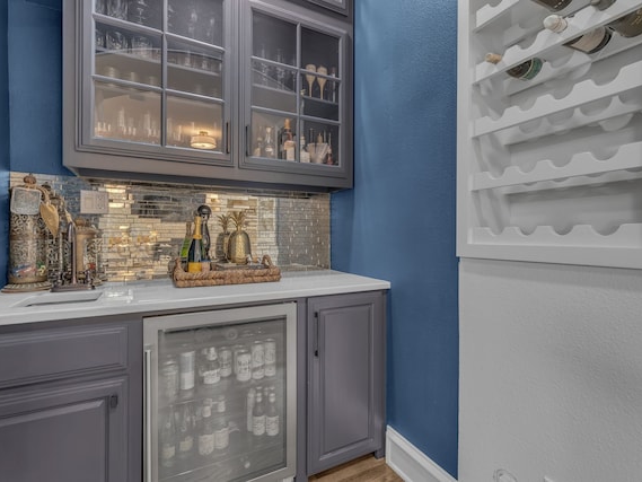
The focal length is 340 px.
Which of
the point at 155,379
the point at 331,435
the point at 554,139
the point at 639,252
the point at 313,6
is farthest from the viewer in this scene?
the point at 313,6

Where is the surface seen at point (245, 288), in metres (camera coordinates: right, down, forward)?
(-0.35, 0.22, 1.57)

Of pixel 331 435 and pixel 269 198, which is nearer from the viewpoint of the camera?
pixel 331 435

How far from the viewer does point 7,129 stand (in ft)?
4.93

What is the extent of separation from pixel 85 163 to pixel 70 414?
37.5 inches

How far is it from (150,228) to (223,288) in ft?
1.89

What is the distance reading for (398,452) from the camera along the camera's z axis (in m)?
1.63

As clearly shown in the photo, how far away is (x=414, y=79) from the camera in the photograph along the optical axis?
60.6 inches

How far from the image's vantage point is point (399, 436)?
1636 millimetres

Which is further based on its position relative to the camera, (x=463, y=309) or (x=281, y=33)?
(x=281, y=33)

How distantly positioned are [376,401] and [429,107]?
140 cm

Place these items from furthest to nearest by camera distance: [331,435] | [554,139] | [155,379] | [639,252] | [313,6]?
[313,6] → [331,435] → [155,379] → [554,139] → [639,252]

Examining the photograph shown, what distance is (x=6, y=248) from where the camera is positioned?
4.78ft

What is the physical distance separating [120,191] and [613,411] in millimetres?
2083

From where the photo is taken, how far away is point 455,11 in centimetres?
132

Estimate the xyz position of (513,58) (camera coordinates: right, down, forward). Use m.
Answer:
(0.59, -0.56, 1.05)

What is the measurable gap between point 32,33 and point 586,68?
2.21 meters

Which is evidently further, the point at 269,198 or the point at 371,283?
the point at 269,198

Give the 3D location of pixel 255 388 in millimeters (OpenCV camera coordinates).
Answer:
(-293, 661, 1514)

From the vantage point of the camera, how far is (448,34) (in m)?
1.36

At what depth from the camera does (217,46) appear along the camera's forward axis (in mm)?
1626

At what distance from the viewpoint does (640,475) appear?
2.67 feet

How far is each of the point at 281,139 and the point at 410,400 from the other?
4.81 ft
